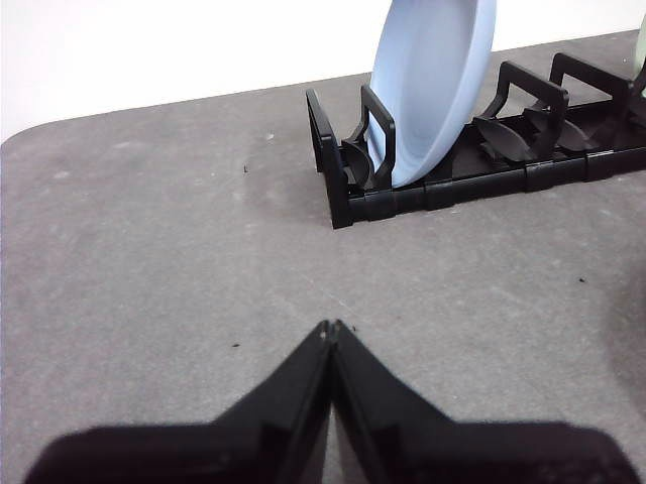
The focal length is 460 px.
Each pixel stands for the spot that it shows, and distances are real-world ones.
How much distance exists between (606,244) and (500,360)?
134 millimetres

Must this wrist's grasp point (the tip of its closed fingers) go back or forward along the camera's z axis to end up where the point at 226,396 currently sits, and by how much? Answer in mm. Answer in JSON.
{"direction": "forward", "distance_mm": 126}

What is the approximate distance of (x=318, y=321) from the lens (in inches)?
11.31

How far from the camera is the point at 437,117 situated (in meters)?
0.364

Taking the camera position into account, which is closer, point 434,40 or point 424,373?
point 424,373

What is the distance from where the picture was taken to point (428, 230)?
354 millimetres

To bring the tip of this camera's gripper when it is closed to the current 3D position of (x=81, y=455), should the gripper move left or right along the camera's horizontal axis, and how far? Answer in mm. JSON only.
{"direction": "left", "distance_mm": 30}

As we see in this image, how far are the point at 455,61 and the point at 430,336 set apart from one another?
212 mm

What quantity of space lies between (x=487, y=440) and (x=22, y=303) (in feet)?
1.228

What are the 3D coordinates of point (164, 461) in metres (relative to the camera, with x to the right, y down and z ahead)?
(-0.019, 0.025, 0.052)

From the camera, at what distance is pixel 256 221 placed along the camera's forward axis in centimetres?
39.5

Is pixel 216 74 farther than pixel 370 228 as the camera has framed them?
Yes

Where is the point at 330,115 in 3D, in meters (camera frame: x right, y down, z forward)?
(0.000, -0.164, 0.592)

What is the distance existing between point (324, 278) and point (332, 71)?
1.650ft

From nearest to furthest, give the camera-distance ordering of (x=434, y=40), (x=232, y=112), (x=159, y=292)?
(x=159, y=292)
(x=434, y=40)
(x=232, y=112)

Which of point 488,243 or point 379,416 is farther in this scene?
point 488,243

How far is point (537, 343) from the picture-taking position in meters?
0.254

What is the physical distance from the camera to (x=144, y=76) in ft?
2.247

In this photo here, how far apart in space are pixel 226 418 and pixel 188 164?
1.527 ft

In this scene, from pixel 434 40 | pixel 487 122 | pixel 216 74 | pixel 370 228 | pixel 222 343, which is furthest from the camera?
pixel 216 74

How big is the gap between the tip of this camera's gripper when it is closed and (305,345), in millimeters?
14

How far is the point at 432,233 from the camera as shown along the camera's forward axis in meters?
0.350

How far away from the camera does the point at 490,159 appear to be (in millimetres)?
423

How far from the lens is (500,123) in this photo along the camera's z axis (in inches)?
17.93

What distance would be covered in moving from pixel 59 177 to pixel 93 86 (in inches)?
9.25

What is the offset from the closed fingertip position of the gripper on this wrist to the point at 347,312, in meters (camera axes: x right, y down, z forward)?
(0.010, 0.015, 0.168)

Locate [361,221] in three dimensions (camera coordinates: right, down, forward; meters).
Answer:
(0.026, -0.017, 0.377)
